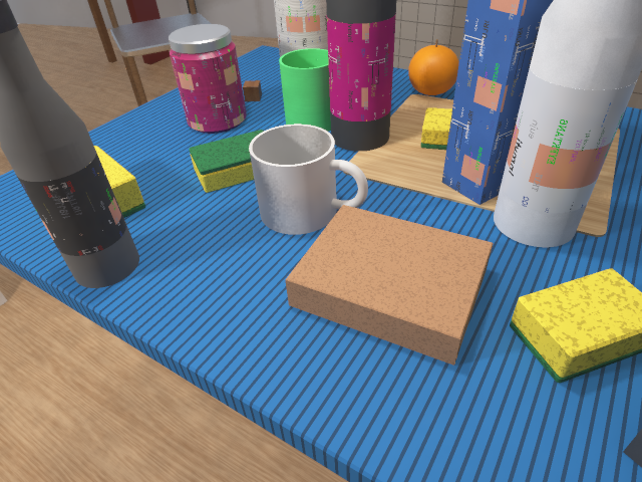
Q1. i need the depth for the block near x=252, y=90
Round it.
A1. 70 centimetres

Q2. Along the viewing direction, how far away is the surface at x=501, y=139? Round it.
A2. 44 centimetres

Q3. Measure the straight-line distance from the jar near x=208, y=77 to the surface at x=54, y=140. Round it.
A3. 29 centimetres

